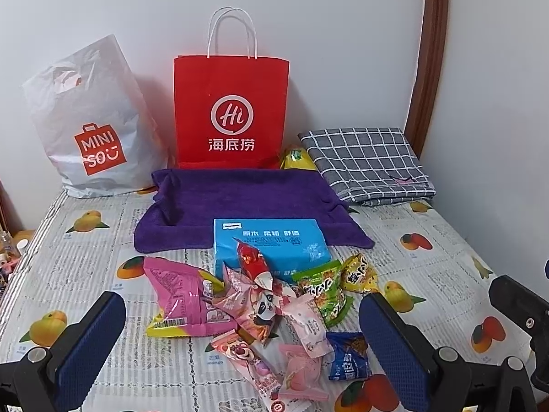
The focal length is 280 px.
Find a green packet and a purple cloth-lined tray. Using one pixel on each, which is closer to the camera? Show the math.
Green packet: at (320, 281), depth: about 33.6 cm
Purple cloth-lined tray: at (190, 198), depth: about 55.4 cm
Compare the depths: 33.6 < 55.4
Closer: green packet
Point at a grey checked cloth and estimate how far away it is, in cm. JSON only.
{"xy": [370, 165], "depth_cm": 64.9}
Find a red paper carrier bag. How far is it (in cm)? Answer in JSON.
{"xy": [228, 99], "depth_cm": 51.7}
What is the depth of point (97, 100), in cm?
42.0
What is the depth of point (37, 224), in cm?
70.4
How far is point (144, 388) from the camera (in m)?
0.243
